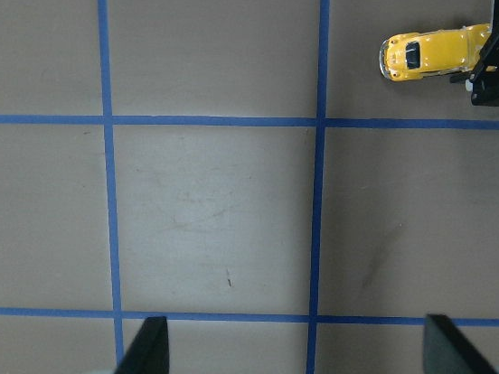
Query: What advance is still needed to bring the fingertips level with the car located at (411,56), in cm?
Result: 25.6 centimetres
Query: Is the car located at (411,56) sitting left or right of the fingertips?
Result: right
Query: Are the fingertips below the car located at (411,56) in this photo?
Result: yes
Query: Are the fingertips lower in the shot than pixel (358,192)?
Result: yes
